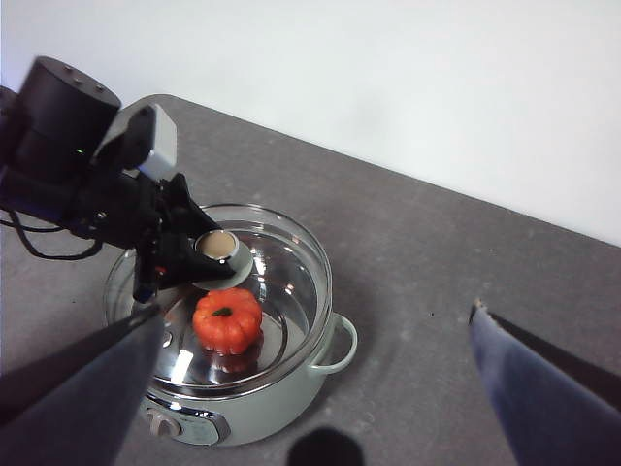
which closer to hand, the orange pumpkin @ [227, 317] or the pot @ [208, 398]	The pot
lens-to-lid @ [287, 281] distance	558 millimeters
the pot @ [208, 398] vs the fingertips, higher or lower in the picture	Lower
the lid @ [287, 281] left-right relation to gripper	Left
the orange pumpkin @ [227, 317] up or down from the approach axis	Down
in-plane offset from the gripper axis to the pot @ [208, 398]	Left 100 millimeters; down 216 millimeters
